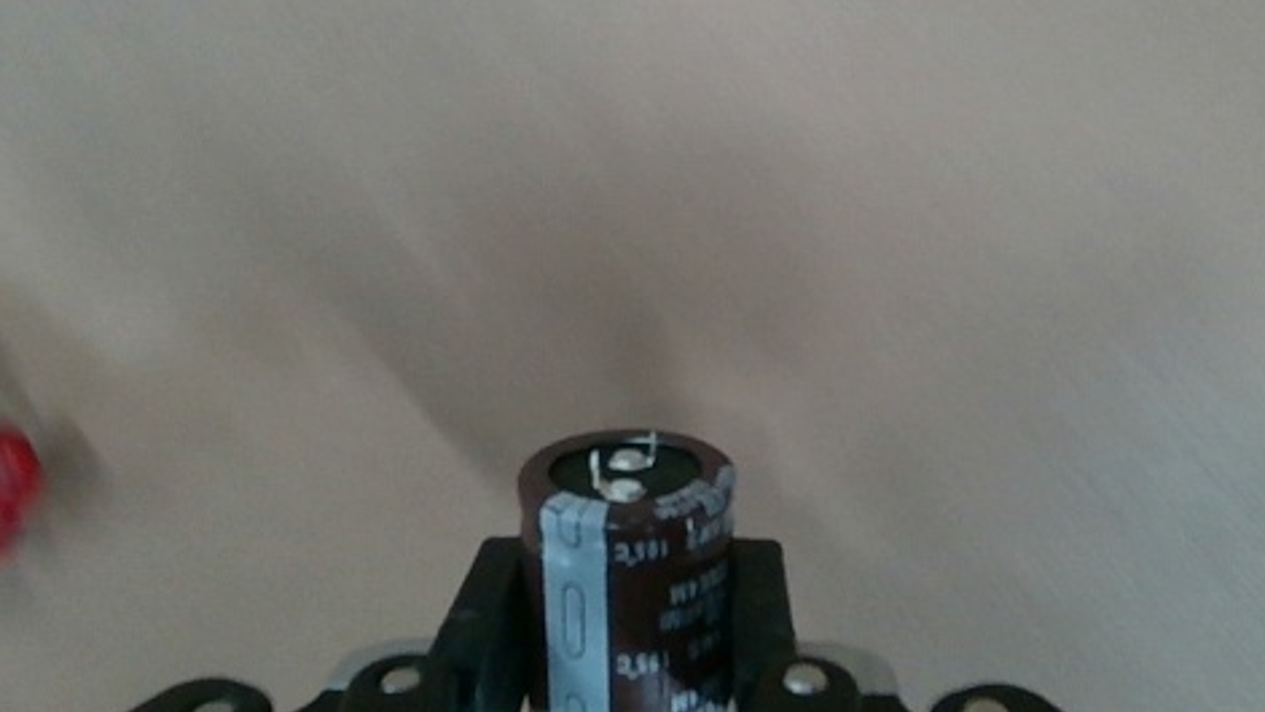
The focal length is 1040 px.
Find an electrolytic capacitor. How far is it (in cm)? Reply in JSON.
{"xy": [627, 511], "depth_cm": 12.9}
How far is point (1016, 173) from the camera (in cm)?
17.5
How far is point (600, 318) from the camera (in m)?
0.19
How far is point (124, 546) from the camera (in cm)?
20.8
